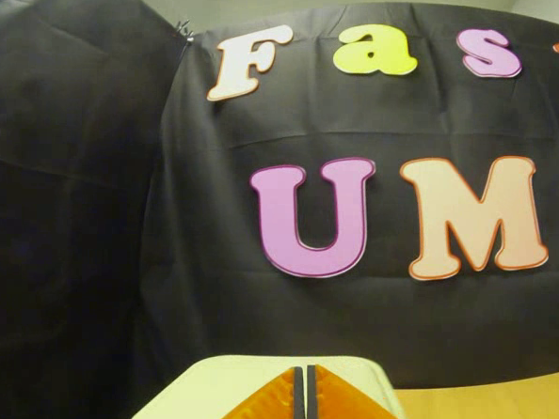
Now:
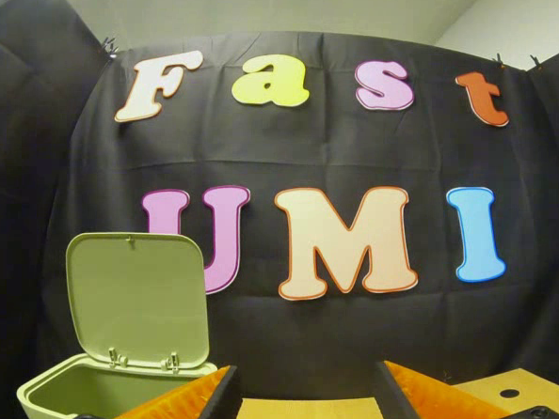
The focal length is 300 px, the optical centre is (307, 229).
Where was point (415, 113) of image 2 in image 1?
[525, 80]
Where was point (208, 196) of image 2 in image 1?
[327, 170]
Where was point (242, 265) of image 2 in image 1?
[368, 243]
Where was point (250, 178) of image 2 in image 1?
[370, 149]
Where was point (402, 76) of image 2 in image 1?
[504, 43]
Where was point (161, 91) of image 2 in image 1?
[255, 67]
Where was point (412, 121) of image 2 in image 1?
[524, 89]
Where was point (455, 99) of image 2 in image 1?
[557, 67]
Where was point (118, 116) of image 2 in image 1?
[210, 94]
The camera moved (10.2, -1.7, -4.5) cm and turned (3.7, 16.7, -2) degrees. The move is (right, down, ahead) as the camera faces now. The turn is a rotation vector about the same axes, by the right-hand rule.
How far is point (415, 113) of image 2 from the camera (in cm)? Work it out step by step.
In image 1: (525, 80)
Lens distortion: too large to triangulate
Depth ≈ 77.1 cm
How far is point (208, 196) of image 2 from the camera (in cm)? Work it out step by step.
In image 1: (327, 170)
Lens distortion: too large to triangulate
Depth ≈ 72.2 cm
